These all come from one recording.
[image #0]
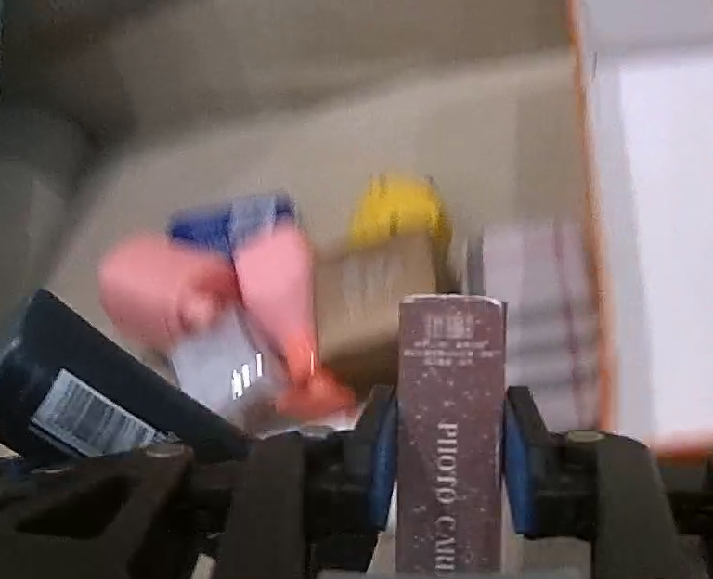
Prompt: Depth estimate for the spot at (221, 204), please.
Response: 46.3 centimeters

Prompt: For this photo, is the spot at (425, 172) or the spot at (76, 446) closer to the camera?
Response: The spot at (76, 446)

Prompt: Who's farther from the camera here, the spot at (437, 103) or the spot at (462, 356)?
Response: The spot at (437, 103)

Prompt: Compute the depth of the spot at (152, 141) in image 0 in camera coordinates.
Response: 58.3 centimeters

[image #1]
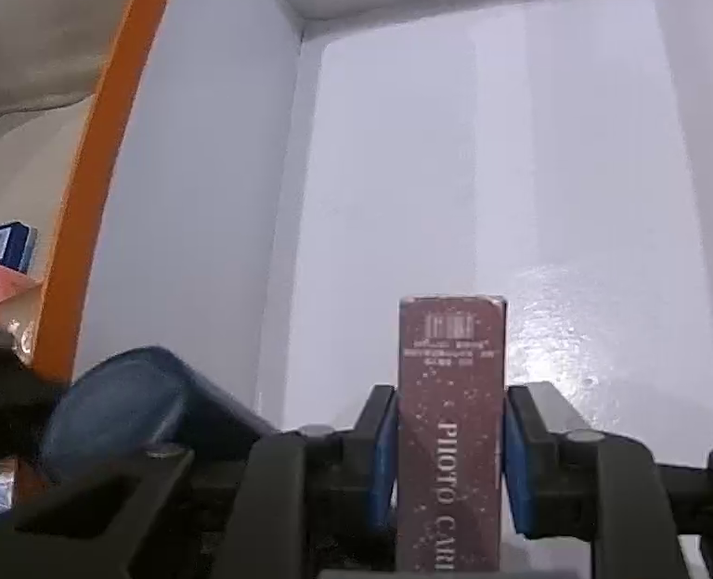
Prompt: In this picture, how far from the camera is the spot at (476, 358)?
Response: 12.2 centimeters

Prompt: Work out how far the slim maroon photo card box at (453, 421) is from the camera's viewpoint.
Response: 12.1 centimeters

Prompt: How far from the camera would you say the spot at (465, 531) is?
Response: 11.9 centimeters

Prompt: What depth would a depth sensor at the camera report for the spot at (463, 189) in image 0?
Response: 37.3 centimeters

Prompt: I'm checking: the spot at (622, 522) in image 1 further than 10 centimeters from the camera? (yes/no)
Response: No

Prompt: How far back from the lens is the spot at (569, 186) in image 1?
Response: 22.8 centimeters

